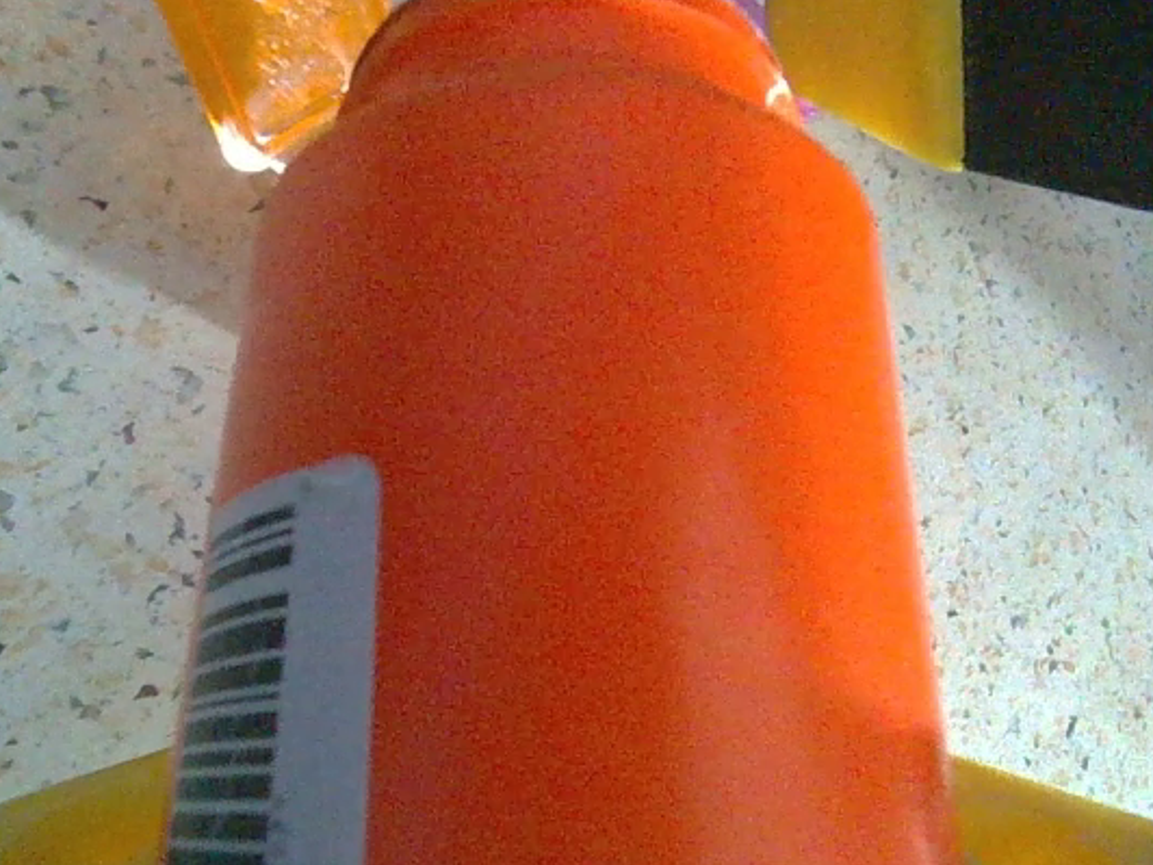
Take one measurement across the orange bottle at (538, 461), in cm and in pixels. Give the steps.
Physical span ≈ 4.8 cm
Edge pixels: (222, 461), (907, 461)
Span in the image = 907 - 222 = 685 px
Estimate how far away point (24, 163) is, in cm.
11.2
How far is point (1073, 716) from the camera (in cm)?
18.9
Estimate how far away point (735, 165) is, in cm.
5.4
